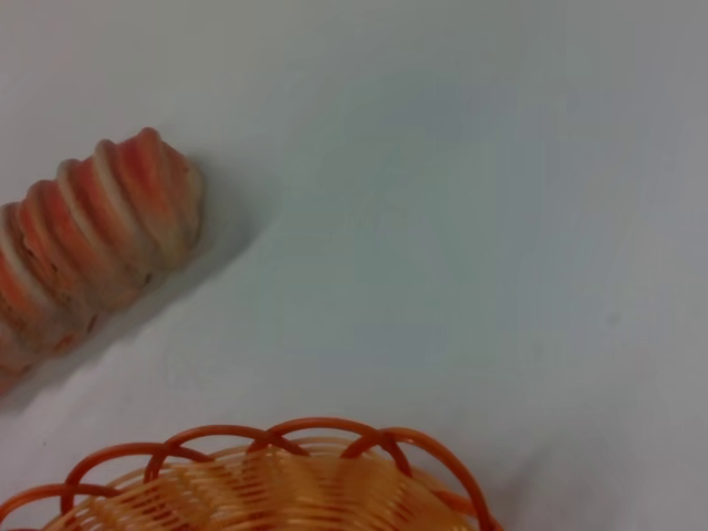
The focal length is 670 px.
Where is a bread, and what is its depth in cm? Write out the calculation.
Location: (79, 238)
Opposite edges: (30, 187), (119, 310)
Size in pixels = √((119 − 30)² + (310 − 187)²) = 152 px
Real size ≈ 6.0 cm
Distance from the camera = focal length × real size / size in pixels = 670 × 6.0 / 152 = 26.4 cm
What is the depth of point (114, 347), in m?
0.276
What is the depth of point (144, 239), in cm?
25.9
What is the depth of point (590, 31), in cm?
27.0
